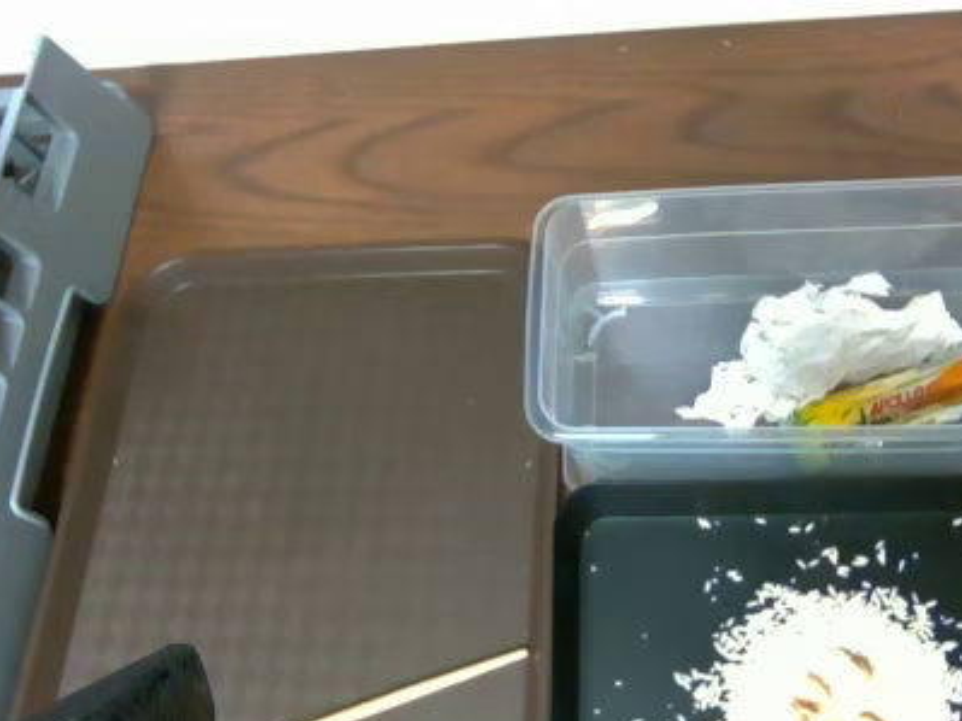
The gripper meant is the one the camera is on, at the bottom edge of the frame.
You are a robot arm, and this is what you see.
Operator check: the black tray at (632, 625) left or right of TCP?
Relative to my fingers, the black tray is on my right.
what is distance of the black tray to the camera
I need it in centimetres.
In camera coordinates, the black tray has a depth of 42.1 centimeters.
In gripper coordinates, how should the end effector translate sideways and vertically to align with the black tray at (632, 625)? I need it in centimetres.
The sideways and vertical offset from the gripper's axis to the black tray at (632, 625) is 2.3 centimeters right and 19.9 centimeters down.
